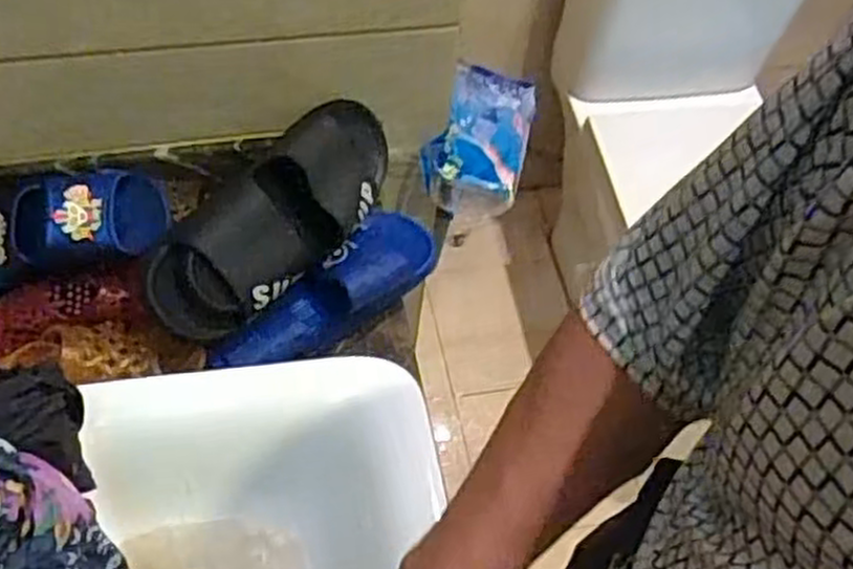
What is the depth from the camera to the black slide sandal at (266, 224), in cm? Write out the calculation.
Opposite edges: (156, 319), (382, 128)
Physical span across the view ≈ 28.9 cm
Span in the image = sqrt((382 - 156)^2 + (319 - 128)^2) = 296 px
Focal length ≈ 810 px
Distance = focal length * physical span / span in the image = 810 * 28.9 / 296 = 79.1 cm
